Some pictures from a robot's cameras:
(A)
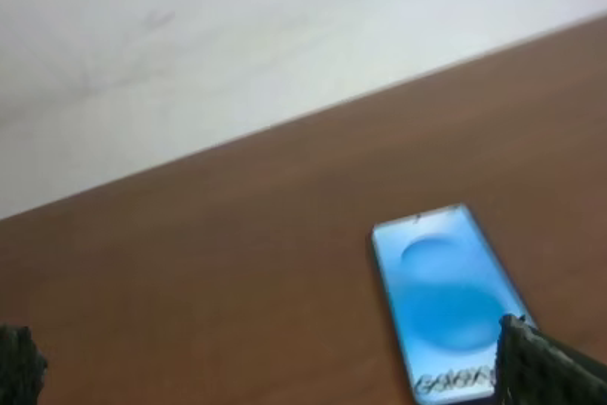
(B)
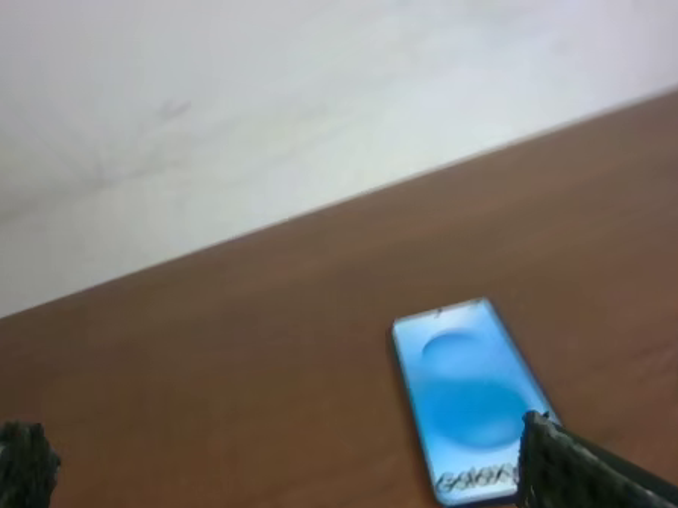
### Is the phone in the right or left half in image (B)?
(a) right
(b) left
(a) right

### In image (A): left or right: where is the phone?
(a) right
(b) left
(a) right

